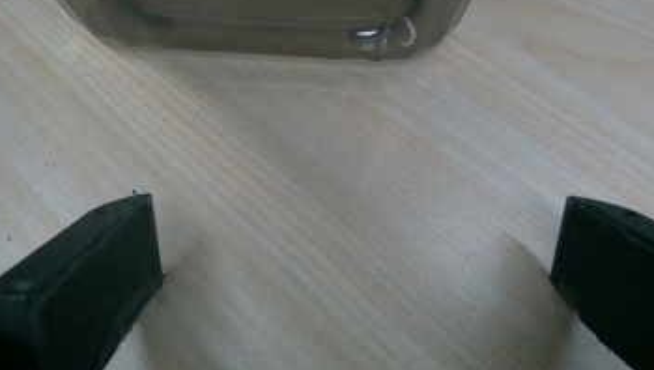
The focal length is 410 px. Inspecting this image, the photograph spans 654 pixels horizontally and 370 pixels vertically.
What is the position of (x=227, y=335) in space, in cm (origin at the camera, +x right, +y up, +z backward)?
(-2.3, -3.4, -9.3)

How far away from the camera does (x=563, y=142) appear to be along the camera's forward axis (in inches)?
4.57

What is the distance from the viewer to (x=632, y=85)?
0.13m

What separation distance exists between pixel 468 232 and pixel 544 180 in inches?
1.09

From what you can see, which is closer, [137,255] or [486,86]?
[137,255]

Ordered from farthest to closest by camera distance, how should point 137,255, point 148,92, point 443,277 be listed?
point 148,92
point 443,277
point 137,255

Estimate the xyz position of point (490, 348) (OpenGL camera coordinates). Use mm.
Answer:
(37, -37, -92)

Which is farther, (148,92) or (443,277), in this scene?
(148,92)

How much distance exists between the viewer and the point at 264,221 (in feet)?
0.34

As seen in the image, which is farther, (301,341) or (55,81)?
(55,81)

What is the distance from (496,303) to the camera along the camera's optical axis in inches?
3.80

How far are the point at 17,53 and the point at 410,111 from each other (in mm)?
127

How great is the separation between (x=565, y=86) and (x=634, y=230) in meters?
0.07

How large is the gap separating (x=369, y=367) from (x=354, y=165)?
0.166 ft

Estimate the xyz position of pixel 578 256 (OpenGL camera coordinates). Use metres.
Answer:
(0.049, -0.014, -0.080)

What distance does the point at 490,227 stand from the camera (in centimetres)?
10.5

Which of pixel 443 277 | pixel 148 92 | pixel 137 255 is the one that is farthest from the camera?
pixel 148 92

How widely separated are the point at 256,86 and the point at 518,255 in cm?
8.7

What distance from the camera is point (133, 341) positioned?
92 millimetres

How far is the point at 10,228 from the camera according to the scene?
0.337 feet

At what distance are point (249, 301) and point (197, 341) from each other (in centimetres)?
1.4

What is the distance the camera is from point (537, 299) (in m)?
0.10

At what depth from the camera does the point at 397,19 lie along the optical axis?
0.13 metres
